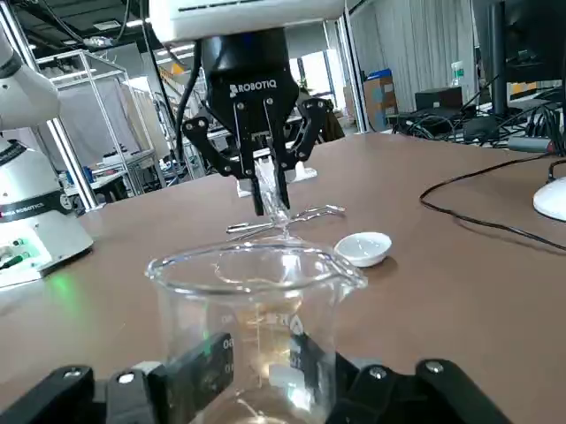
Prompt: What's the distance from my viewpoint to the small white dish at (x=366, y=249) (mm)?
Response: I'd say 416 mm.

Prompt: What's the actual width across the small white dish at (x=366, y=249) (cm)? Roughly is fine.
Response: Roughly 7 cm.

